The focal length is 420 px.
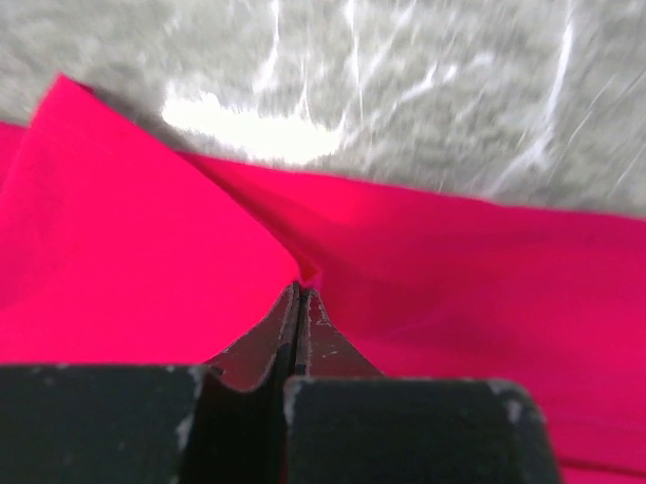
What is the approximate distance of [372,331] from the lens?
188 mm

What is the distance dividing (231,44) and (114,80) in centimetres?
5.5

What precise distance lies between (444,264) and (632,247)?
0.265 feet

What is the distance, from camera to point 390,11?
17.4 cm

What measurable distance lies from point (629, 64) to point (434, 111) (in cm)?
8.2

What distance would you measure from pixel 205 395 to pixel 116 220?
169mm

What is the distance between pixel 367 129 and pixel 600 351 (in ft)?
0.472

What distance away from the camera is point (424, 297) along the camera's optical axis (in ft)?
0.607

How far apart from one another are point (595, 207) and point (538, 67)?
0.219 ft

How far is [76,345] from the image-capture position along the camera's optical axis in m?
0.191

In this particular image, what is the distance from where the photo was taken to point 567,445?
19.7 centimetres

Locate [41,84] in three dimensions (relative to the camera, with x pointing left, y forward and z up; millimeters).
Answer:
(128, 186, 72)

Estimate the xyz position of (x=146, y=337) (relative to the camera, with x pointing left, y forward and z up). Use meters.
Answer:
(0.081, 0.189, -0.044)

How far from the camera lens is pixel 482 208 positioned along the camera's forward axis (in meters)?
0.179

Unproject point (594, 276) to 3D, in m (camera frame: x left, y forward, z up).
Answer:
(-0.119, 0.180, -0.015)

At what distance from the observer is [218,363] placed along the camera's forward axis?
0.080 meters

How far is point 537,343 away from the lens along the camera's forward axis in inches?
7.27

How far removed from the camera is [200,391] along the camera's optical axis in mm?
36
